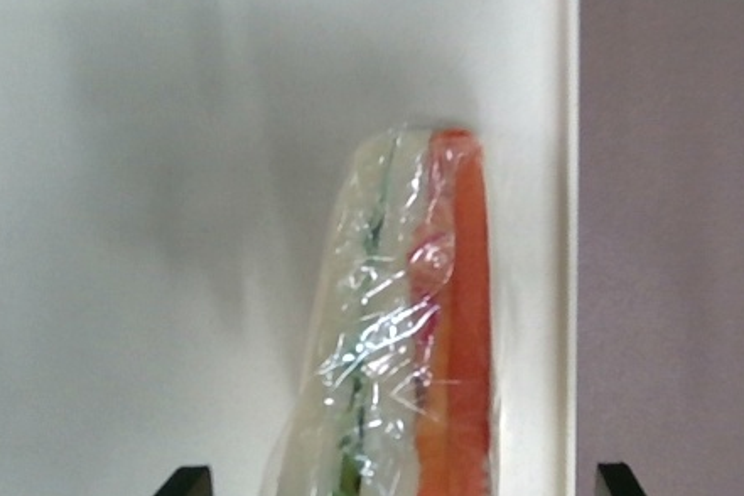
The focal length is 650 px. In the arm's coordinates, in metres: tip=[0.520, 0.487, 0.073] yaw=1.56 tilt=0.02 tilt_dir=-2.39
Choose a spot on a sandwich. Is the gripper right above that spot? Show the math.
Sandwich: at (400, 388)
Going straight down, the gripper lands at: (410, 470)
Error right in the picture ≈ -0.003 m
Error up in the picture ≈ 0.017 m
Picture right, in the arm's axes = (cos(yaw), sin(yaw)) = (cos(1.56), sin(1.56)) = (0.011, 1.000)
Picture up, in the arm's axes = (-sin(yaw), cos(yaw)) = (-1.000, 0.011)
Move = error right × picture right + error up × picture up = -0.003 × (0.011, 1.000) + 0.017 × (-1.000, 0.011) = (-0.017, -0.003) m
New position = tip + move = (0.520, 0.487) + (-0.017, -0.003) = (0.503, 0.484) m
Distance to move = √((-0.017)² + (-0.003)²) = 0.017 m
Lined up (within 0.02 m)? 0.017 < 0.02, so yes
